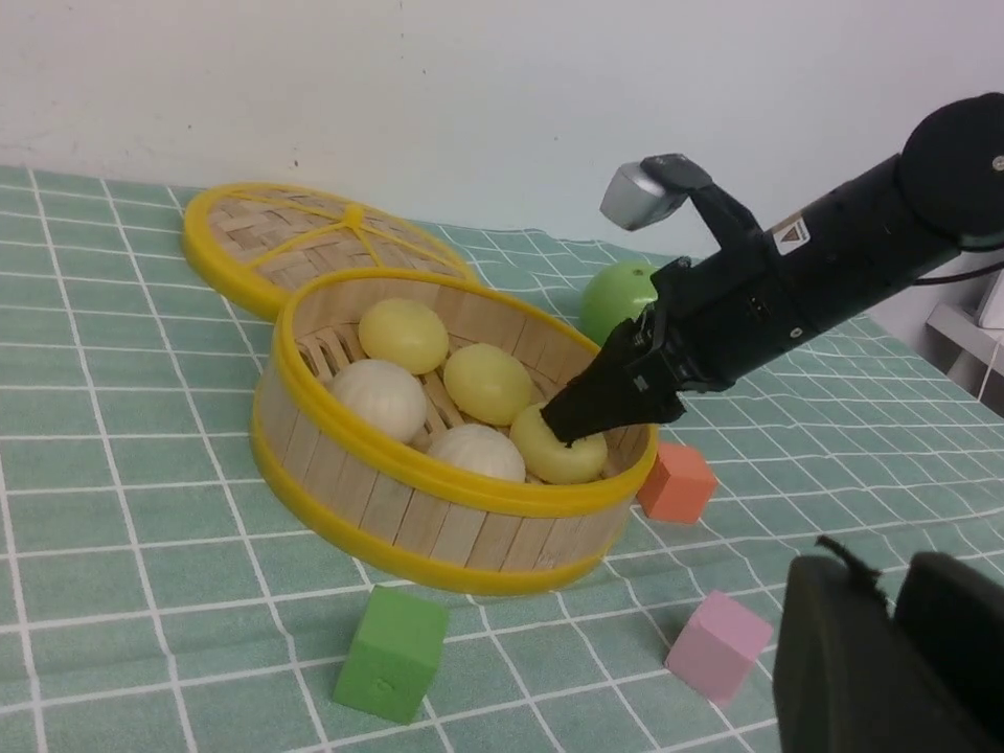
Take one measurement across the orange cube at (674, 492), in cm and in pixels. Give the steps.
Physical size ≈ 5.0 cm
Opposite edges: (663, 520), (694, 448)
Size in pixels = √((694 − 663)² + (520 − 448)²) = 78 px
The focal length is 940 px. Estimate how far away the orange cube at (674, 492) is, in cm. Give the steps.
Distance = focal length × physical size ÷ size in pixels = 940 × 5.0 ÷ 78 = 60.3 cm
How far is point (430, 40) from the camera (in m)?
0.775
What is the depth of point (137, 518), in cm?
42.6
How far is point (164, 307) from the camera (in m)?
0.586
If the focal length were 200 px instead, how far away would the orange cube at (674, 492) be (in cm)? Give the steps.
Distance = focal length × physical size ÷ size in pixels = 200 × 5.0 ÷ 78 = 12.8 cm
